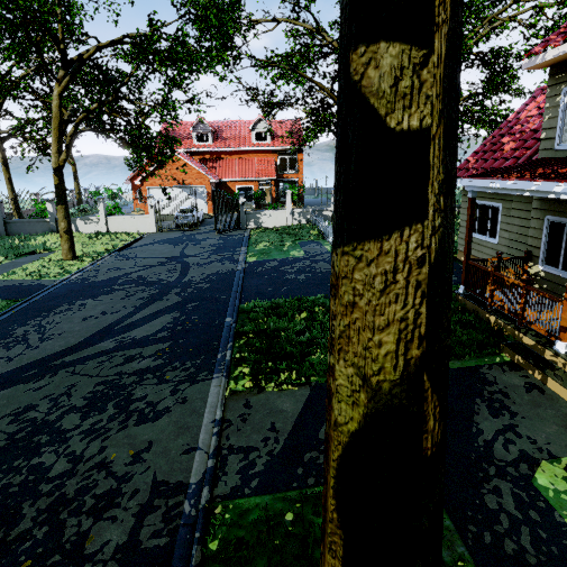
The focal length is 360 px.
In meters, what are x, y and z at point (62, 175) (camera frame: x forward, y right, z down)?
(16.37, -10.17, -5.02)

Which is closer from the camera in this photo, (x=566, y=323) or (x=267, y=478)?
(x=267, y=478)

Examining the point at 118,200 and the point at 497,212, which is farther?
the point at 118,200

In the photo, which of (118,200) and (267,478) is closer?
(267,478)

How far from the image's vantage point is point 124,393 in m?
7.03

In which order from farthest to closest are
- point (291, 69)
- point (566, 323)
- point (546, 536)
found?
point (291, 69)
point (566, 323)
point (546, 536)

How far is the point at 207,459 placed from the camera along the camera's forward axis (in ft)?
17.9

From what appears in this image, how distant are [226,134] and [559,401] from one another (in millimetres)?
38098

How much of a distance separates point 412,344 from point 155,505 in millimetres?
4363

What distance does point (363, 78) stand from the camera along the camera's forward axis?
178 cm

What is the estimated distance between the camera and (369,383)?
2025mm

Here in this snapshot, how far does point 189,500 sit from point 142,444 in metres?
1.37

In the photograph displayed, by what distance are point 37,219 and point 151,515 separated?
1020 inches

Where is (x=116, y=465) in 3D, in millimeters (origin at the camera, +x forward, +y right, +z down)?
(5389, -2367, 2549)

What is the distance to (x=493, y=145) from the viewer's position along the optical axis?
12936 millimetres

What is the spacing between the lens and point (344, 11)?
187 cm

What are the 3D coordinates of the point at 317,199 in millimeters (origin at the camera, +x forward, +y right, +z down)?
(48058, 4611, -11623)

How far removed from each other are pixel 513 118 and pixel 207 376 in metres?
14.5

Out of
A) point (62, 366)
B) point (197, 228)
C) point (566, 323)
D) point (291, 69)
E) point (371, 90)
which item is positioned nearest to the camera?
point (371, 90)

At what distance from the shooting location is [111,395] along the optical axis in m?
6.98

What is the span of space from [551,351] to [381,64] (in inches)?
280

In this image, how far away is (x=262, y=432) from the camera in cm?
583

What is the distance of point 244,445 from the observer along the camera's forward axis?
563 centimetres
